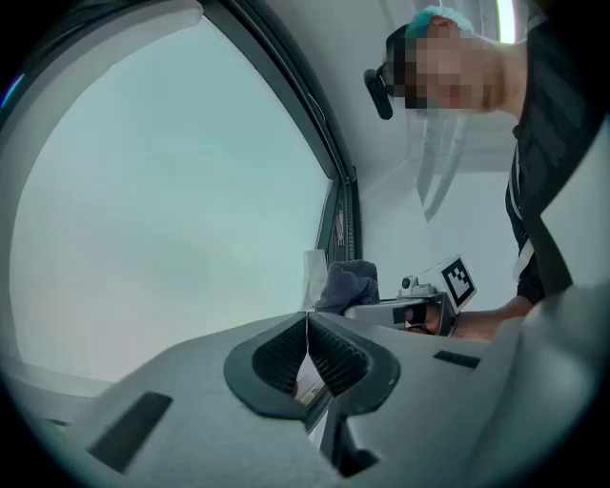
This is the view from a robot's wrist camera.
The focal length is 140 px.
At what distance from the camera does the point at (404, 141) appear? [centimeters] Approximately 46.5 centimeters.
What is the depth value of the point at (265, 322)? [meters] Depth: 0.087 meters.
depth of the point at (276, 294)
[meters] 0.384 meters, roughly.
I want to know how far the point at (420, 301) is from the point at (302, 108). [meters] Roughly 0.536 meters.
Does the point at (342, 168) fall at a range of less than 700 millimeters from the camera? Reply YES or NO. YES
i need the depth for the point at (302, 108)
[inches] The camera is 13.4 inches from the point at (302, 108).
